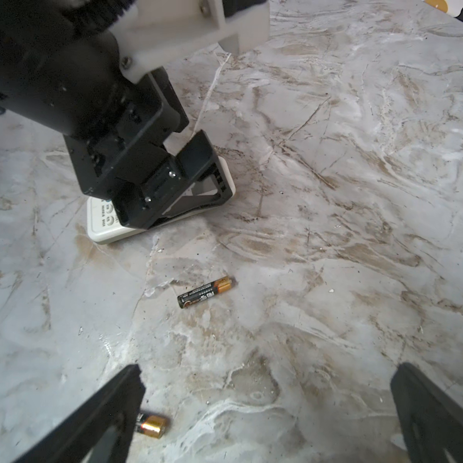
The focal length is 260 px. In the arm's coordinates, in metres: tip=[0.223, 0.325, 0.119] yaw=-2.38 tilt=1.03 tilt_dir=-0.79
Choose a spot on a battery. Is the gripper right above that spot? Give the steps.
Battery: at (222, 285)
Spot straight below the gripper: (270, 390)
Error right in the picture: about -0.038 m
Error up in the picture: about 0.069 m
Picture right, in the arm's axes = (cos(yaw), sin(yaw)) = (cos(-2.38), sin(-2.38)) = (-0.724, -0.690)
Picture up, in the arm's axes = (-sin(yaw), cos(yaw)) = (0.690, -0.724)
Move = error right * picture right + error up * picture up = -0.038 * (-0.724, -0.690) + 0.069 * (0.690, -0.724) = (0.075, -0.024) m
Target = tip + move = (0.223, 0.325) + (0.075, -0.024) = (0.298, 0.301) m
Distance to move = sqrt(0.075^2 + (-0.024)^2) = 0.079 m
Lined up (within 0.02 m)? 0.079 >= 0.02, so no
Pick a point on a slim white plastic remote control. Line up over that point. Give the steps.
Slim white plastic remote control: at (106, 230)
Spot straight below the gripper: (270, 390)
Error right in the picture: about -0.140 m
Error up in the picture: about 0.113 m
Picture right, in the arm's axes = (cos(yaw), sin(yaw)) = (cos(-2.38), sin(-2.38)) = (-0.724, -0.690)
Picture up, in the arm's axes = (-sin(yaw), cos(yaw)) = (0.690, -0.724)
Move = error right * picture right + error up * picture up = -0.140 * (-0.724, -0.690) + 0.113 * (0.690, -0.724) = (0.179, 0.015) m
Target = tip + move = (0.223, 0.325) + (0.179, 0.015) = (0.402, 0.340) m
Distance to move = sqrt(0.179^2 + 0.015^2) = 0.180 m
Lined up before moving (within 0.02 m)? 0.180 >= 0.02, so no
